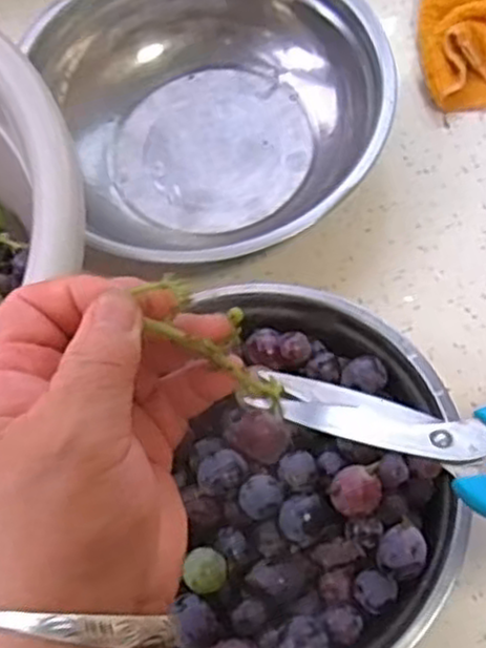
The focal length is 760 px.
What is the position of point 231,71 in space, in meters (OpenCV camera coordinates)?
(-0.006, -0.181, 0.568)

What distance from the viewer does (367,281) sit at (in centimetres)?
48.5

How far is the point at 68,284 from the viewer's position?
0.255 meters

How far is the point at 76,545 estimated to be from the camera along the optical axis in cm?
20.7

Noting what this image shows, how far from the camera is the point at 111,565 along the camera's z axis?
0.212 m

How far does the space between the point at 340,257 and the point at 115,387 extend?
0.297 m

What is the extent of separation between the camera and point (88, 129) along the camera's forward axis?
0.552 m

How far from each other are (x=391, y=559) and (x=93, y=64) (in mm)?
373

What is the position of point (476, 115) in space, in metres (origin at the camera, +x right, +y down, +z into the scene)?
(0.164, -0.146, 0.525)

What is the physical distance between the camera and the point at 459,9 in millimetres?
530

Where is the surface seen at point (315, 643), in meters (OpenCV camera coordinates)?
(0.035, 0.152, 0.351)

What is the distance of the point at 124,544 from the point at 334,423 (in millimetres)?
119

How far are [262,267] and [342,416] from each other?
0.205 m

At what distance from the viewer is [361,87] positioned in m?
0.502

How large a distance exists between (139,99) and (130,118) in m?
0.017

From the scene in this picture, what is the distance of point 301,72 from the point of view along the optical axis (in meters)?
0.550

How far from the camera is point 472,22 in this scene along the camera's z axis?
0.526m

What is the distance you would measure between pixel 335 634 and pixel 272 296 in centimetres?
18.0
